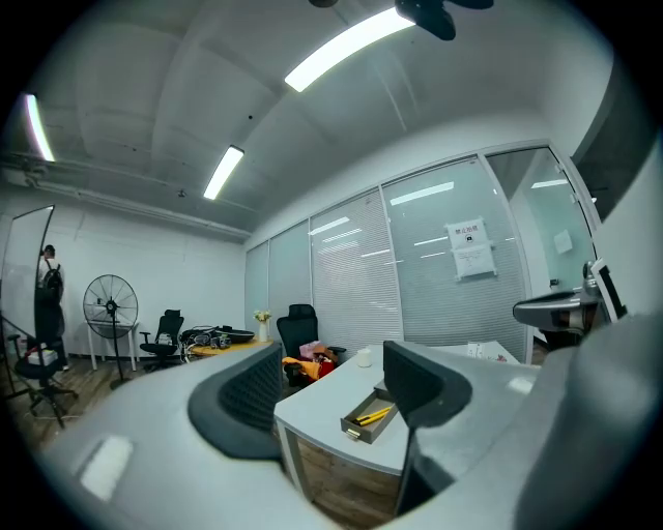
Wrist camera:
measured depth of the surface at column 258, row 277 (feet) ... 9
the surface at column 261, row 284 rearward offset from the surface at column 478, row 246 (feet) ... 6
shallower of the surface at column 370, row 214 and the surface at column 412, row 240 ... surface at column 412, row 240
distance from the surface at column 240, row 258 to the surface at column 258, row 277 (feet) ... 3
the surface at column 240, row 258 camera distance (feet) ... 11
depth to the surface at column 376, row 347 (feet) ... 4
